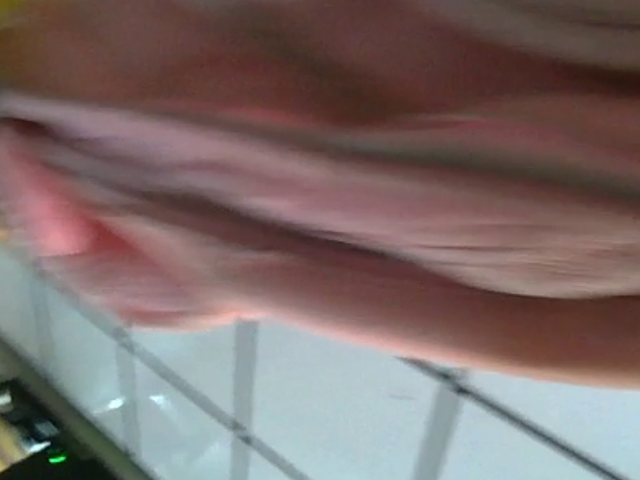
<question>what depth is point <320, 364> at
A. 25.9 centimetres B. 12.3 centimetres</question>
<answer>A. 25.9 centimetres</answer>
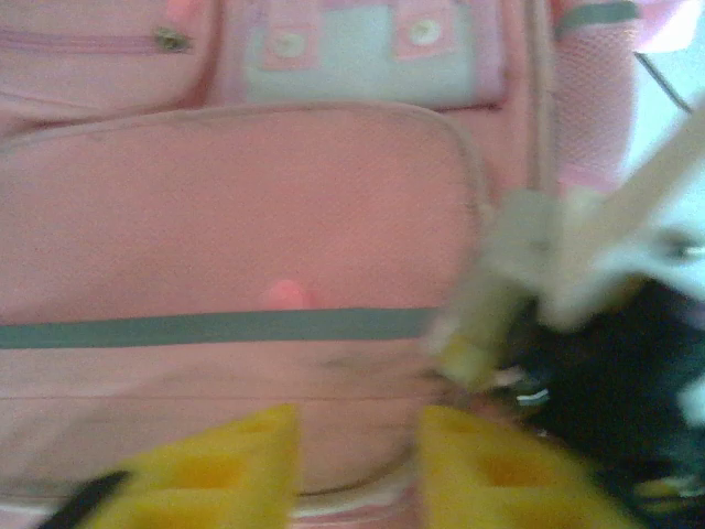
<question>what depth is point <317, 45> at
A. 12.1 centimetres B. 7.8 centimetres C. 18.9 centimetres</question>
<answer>C. 18.9 centimetres</answer>
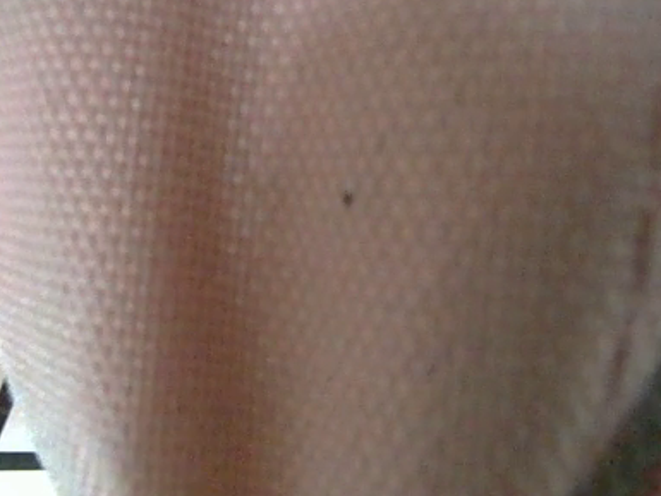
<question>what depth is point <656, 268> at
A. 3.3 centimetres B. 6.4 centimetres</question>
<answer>B. 6.4 centimetres</answer>
